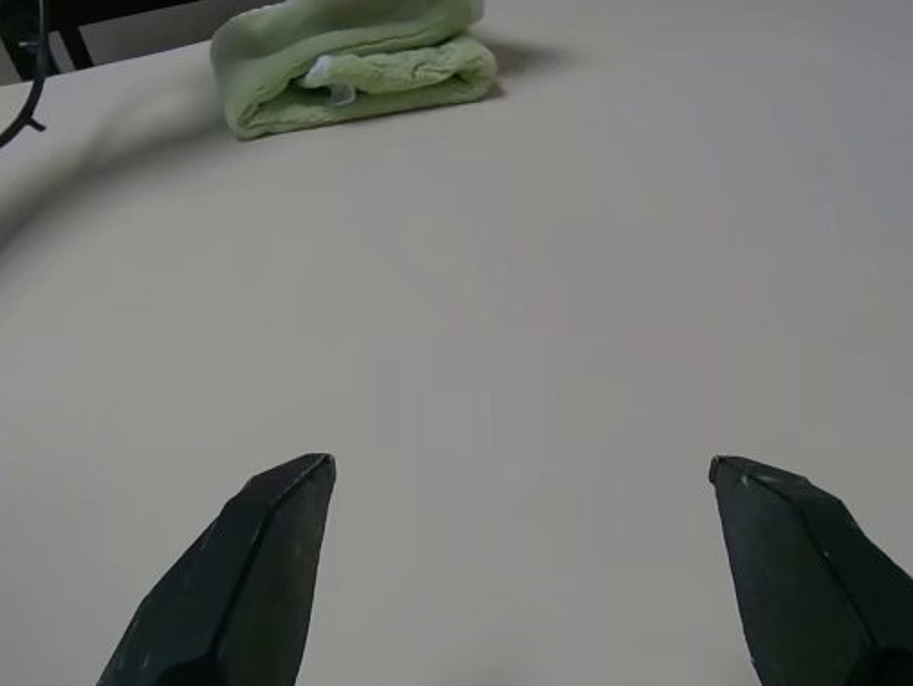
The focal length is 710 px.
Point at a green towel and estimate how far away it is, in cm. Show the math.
Position in the image: (372, 51)
Endpoints: (218, 77), (467, 34)
Size in the image = sqrt((467 - 218)**2 + (77 - 34)**2) = 253 px
True size ~ 17.8 cm
Distance = focal length * true size / size in the image = 710 * 17.8 / 253 = 50.0 cm
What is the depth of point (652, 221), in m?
0.355
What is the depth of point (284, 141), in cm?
45.7
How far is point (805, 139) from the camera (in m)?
0.416
